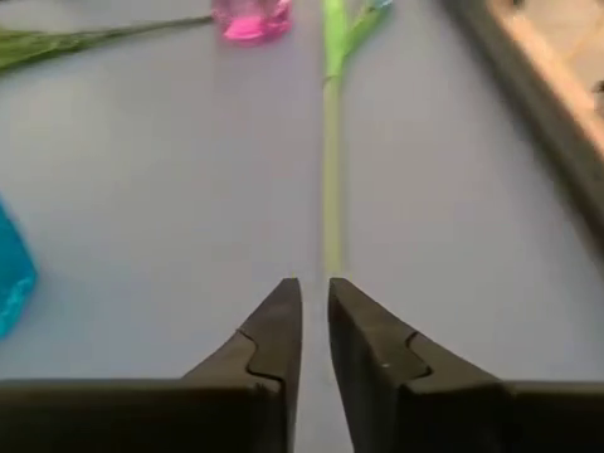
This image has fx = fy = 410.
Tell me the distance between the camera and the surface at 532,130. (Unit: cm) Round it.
roughly 25 centimetres
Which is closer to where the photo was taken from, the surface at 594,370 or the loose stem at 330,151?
the surface at 594,370
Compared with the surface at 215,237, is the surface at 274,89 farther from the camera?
yes
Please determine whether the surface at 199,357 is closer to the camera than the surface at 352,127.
yes
